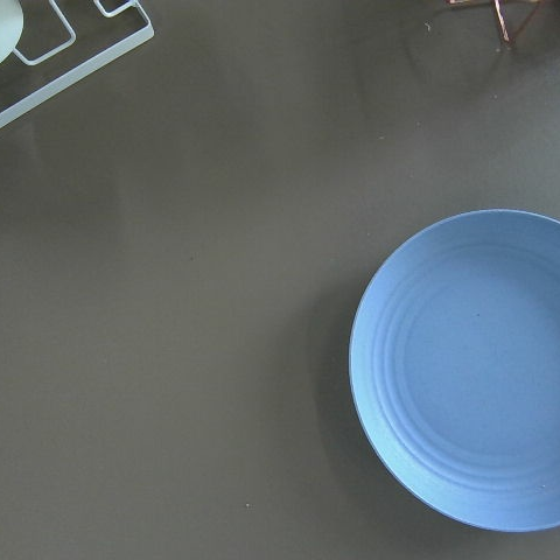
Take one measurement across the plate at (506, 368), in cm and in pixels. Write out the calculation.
Real size ≈ 22.7 cm
Opposite edges: (502, 209), (502, 531)
Size in pixels = 531 − 209 = 322 px
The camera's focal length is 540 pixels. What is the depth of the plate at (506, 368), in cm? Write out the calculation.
Depth = focal length × real size / size in pixels = 540 × 22.7 / 322 = 38.1 cm
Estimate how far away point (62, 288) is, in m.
0.416
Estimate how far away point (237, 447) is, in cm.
40.0
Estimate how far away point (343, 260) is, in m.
0.423
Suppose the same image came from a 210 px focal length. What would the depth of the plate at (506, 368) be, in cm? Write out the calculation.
Depth = focal length × real size / size in pixels = 210 × 22.7 / 322 = 14.8 cm
